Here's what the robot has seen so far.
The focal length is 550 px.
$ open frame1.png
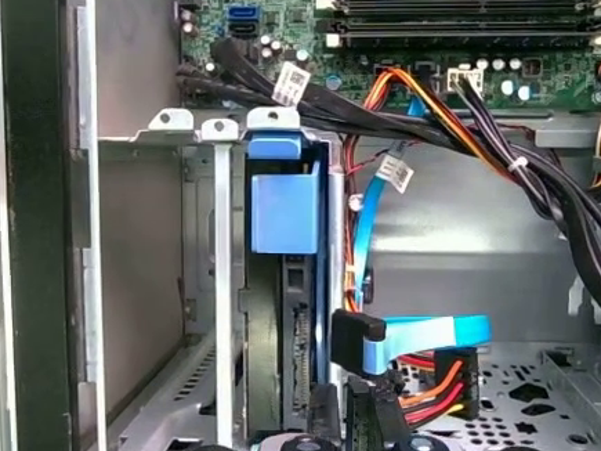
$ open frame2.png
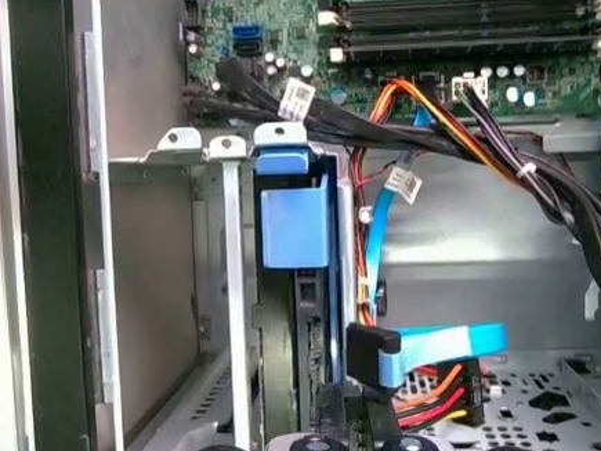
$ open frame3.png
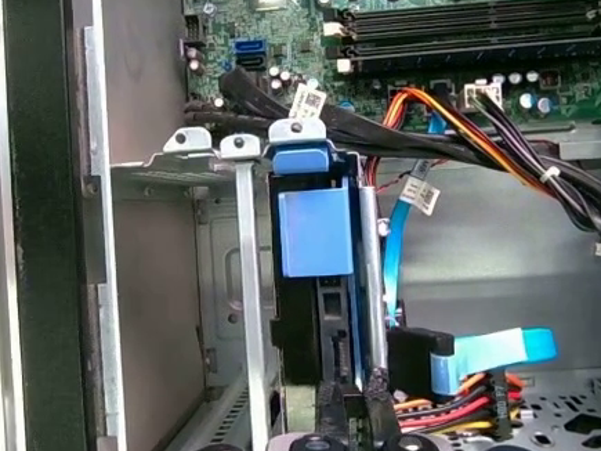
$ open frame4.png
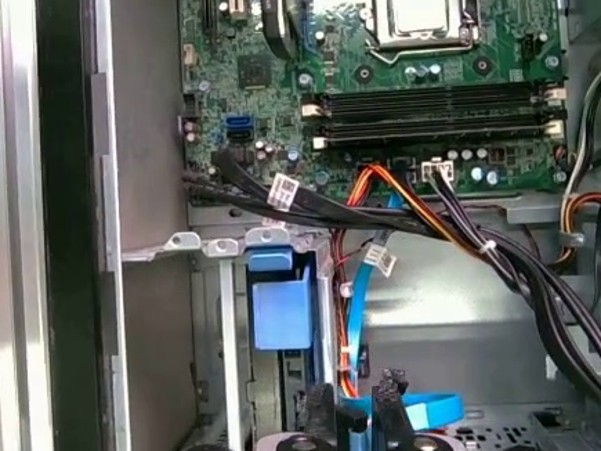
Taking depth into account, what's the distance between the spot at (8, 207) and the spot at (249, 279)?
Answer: 26.0 centimetres
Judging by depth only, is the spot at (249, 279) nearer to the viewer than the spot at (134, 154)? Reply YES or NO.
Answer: YES
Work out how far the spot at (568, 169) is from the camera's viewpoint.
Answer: 33.0 centimetres
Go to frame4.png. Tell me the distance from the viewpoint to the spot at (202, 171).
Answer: 35.9 centimetres
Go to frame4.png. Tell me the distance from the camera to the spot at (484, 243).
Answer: 28.7 centimetres
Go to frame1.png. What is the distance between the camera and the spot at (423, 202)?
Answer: 33.2 centimetres
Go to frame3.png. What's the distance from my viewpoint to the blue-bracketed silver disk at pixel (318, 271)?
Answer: 16.7 centimetres
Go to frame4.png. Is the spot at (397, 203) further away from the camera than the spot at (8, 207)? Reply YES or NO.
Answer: NO
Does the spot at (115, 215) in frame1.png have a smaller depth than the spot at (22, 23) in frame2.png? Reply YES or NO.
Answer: NO
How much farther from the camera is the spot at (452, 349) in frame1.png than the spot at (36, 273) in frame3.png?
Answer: 3.0 centimetres
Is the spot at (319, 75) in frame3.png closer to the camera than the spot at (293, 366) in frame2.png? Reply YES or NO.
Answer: NO
